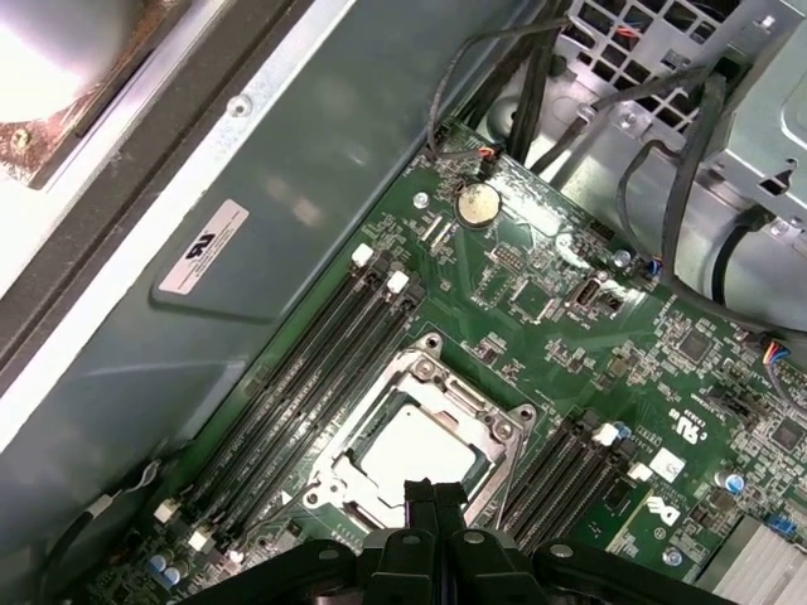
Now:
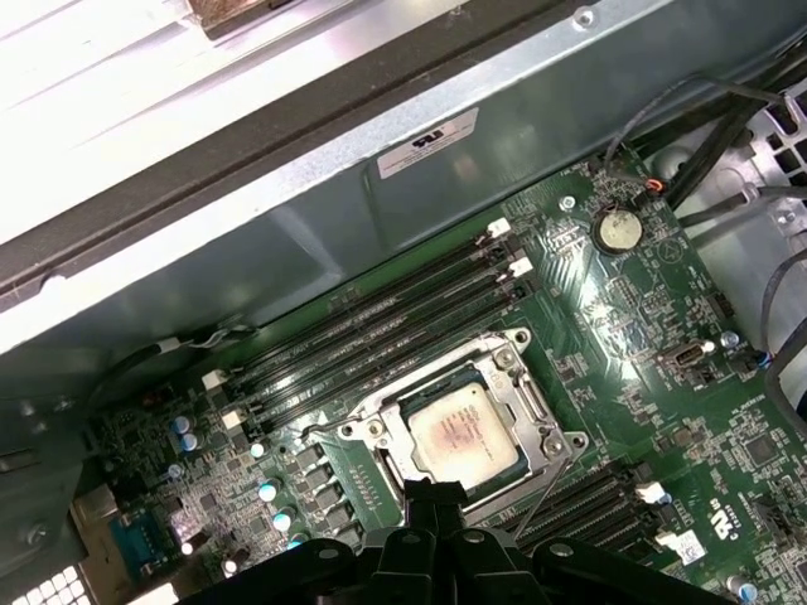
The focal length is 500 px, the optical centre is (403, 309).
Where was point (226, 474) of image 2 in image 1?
hidden
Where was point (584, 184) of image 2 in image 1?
[429, 175]
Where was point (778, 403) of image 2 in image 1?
[689, 298]
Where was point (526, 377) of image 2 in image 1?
[451, 378]
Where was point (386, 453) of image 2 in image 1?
[355, 504]
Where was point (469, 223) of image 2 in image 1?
[343, 255]
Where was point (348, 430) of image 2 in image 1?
[313, 497]
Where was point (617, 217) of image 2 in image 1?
[470, 193]
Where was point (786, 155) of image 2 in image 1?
[599, 67]
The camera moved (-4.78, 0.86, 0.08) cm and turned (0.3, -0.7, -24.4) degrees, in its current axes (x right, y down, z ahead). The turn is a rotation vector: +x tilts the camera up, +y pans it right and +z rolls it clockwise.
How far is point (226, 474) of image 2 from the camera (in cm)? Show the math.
In image 1: hidden, so can't triangulate
Depth by eye ≈ 23.8 cm
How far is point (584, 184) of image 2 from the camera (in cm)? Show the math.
In image 1: (429, 175)
Lens distortion: small
Without the rotation = (429, 175) rotated by (-0.3, 0.7, 24.4) degrees = (487, 202)
Shift in x = 487 - 584 = -97 px
Pixels from centre = 487 - 403 = 84 px
Depth = (focal length * move right - pixels from centre * move ahead) / shift = (500 * (-4.78) - 84 * 0.08) / (-97) = (-2390 - 6.72) / (-97) = -2396.72 / (-97) = 24.7 cm
